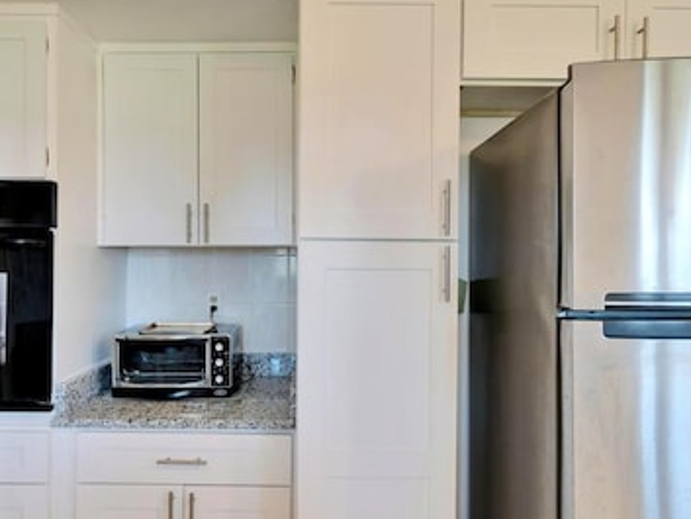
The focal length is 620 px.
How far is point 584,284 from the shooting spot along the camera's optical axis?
146 centimetres

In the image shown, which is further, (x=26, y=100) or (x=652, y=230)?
(x=26, y=100)

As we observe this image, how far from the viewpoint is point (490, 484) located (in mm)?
2033

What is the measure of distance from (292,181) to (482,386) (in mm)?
1068

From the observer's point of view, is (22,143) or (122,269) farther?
(122,269)

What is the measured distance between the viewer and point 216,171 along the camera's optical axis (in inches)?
97.8

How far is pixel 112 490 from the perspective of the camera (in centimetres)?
202

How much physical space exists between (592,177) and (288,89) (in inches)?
54.1

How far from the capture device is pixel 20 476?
6.59 ft

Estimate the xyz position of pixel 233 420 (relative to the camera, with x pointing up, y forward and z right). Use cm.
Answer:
(-54, 205, -38)

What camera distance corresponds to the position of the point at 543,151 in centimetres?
163

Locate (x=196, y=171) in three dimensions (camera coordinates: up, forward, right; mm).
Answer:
(346, 2481, -594)

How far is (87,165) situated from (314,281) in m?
1.08

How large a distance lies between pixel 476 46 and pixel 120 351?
5.33 ft

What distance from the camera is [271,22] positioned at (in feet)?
7.50

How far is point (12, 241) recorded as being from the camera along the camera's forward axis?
206cm

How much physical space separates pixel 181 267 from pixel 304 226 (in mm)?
1045

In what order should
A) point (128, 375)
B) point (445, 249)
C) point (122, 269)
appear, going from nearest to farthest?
point (445, 249) → point (128, 375) → point (122, 269)

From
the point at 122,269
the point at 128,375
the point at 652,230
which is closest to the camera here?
the point at 652,230

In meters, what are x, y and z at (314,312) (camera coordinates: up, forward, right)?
(-0.17, 1.91, -0.10)

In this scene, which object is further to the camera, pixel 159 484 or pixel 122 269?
pixel 122 269

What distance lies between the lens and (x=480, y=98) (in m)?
2.23

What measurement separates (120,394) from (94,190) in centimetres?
80
